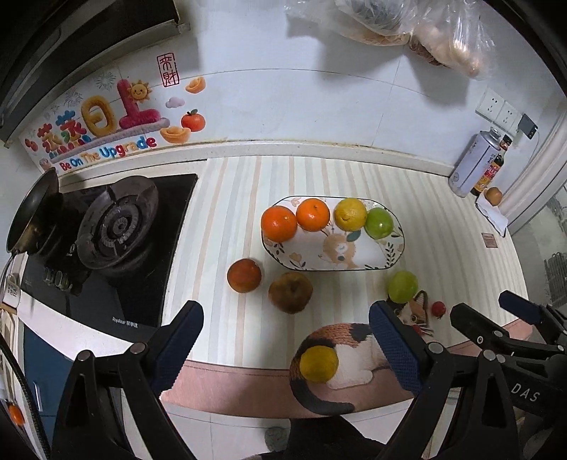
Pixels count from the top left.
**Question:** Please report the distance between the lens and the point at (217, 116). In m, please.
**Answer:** It's about 0.425 m away.

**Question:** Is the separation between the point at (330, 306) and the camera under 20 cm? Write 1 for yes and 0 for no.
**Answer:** 0

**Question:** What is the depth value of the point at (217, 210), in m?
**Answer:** 0.439 m from the camera.

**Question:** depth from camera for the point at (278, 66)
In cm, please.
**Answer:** Estimated at 32.1 cm.

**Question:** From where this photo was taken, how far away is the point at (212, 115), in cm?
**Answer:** Around 42.0 cm.

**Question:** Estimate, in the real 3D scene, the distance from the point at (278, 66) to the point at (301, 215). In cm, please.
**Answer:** I get 30.1 cm.

